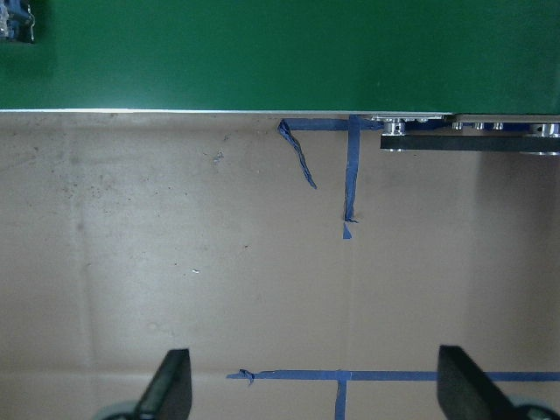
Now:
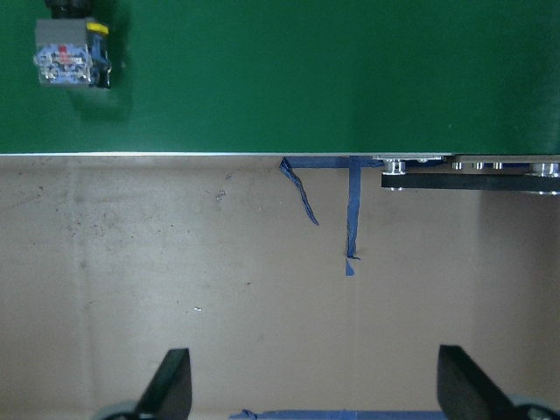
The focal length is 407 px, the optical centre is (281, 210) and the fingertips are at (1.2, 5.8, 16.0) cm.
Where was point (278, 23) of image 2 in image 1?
out of view
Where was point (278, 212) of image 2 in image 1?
[276, 175]
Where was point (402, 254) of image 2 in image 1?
[399, 217]
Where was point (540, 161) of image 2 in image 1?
[540, 121]
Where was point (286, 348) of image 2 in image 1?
[283, 310]
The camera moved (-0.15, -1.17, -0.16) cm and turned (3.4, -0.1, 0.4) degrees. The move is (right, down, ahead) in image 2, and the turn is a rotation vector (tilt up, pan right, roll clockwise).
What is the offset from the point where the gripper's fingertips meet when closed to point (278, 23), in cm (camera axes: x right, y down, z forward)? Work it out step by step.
Match in image 1: out of view, so can't triangulate
Depth by eye ≈ 27.3 cm
Right of the camera = (x - centre x) × depth / focal length = (278 - 281) × 27.3 / 407 = -0.2 cm
Down from the camera = (y - centre y) × depth / focal length = (23 - 210) × 27.3 / 407 = -12.5 cm
Offset = (right, down, depth) - fingertips = (-0.2, -12.5, 27.3) - (1.2, 5.8, 16.0) = (-1.4, -18.3, 11.3) cm
Between the fingers? no
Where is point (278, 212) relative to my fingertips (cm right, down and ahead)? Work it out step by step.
Match in image 1: (276, 175)
Lens distortion: small
With the camera's turn undone = (276, 175) rotated by (-3.4, 0.1, -0.4) degrees = (277, 199)
Disparity in y = 199 - 212 = -13 px
Pixels from centre = 199 - 210 = -11 px
Depth = (focal length × move down - pixels from centre × move ahead) / disparity = (407 × (-1.17) - (-11) × (-0.16)) / (-13) = (-476.19 - 1.76) / (-13) = -477.95 / (-13) = 36.8 cm
Right of the camera = (x - centre x) × depth / focal length = (278 - 281) × 36.8 / 407 = -0.3 cm
Down from the camera = (y - centre y) × depth / focal length = (212 - 210) × 36.8 / 407 = 0.2 cm
Offset = (right, down, depth) - fingertips = (-0.3, 0.2, 36.8) - (1.2, 5.8, 16.0) = (-1.5, -5.6, 20.8) cm
Between the fingers? no
